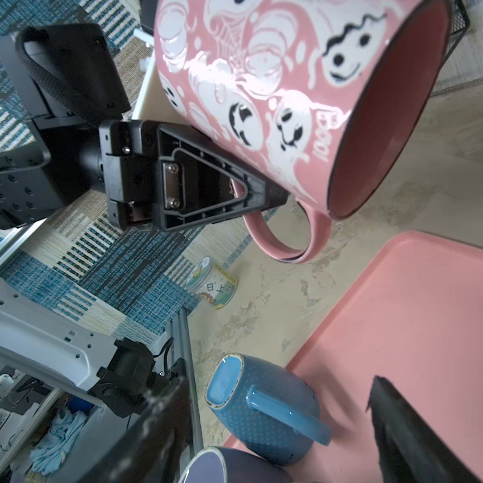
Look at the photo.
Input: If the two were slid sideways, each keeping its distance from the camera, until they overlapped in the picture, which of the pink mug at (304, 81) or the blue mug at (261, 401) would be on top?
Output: The pink mug.
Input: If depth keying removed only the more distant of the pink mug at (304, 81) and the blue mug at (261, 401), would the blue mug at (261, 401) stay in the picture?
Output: No.
